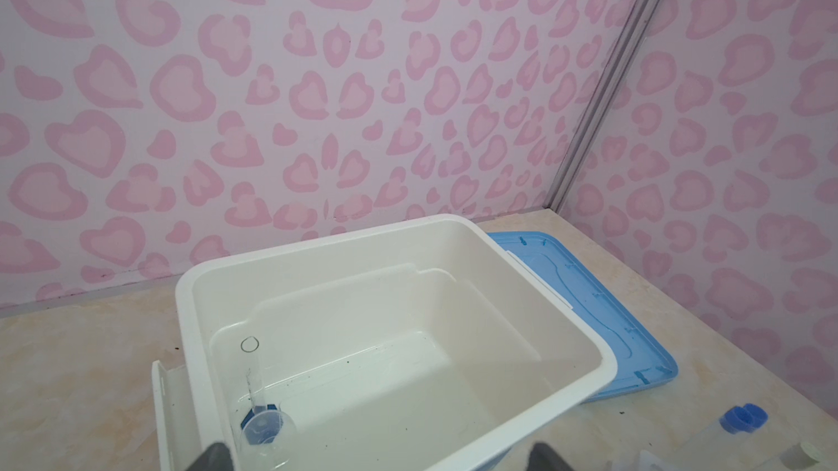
After going 40 centimetres forward, am I still short of the blue-capped test tube at (724,435)? Answer in JSON.
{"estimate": false}
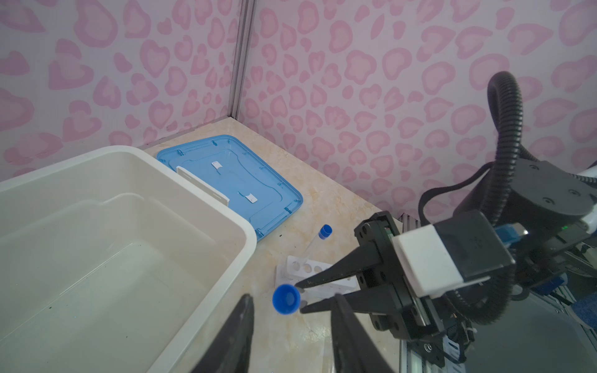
After going 42 centimetres forward, am I still short of the white bin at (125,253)? Answer in JSON.
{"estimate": false}
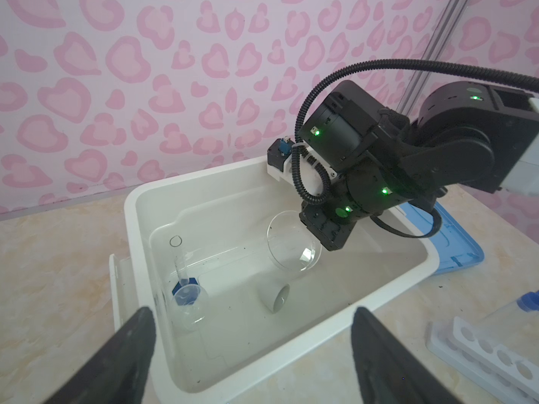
After going 10 centimetres forward, am I still short of the small cup at (273,289)? Answer in JSON.
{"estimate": true}
